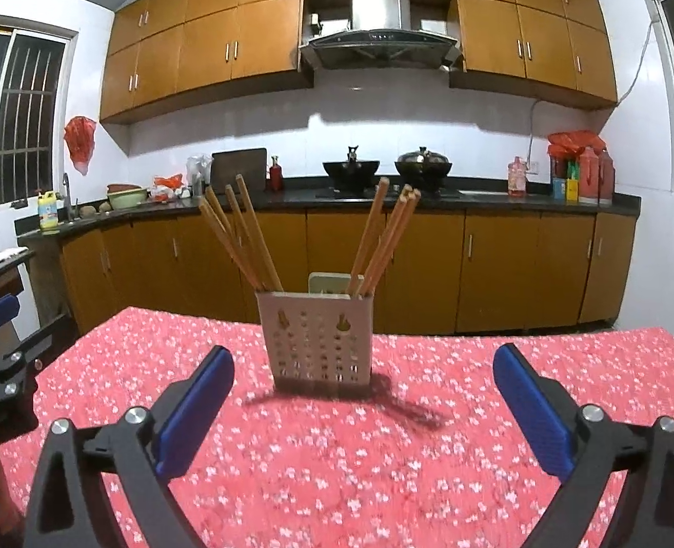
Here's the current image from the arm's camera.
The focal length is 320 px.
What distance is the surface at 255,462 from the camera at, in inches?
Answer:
About 10.8 in from the camera.
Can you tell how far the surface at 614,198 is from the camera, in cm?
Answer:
Depth: 138.3 cm.
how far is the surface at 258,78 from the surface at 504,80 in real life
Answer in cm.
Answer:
I get 142.6 cm.
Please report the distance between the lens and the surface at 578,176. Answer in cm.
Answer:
Roughly 146.2 cm from the viewpoint.
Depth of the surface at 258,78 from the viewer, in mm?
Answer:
Around 1525 mm.
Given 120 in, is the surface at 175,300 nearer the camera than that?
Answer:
yep
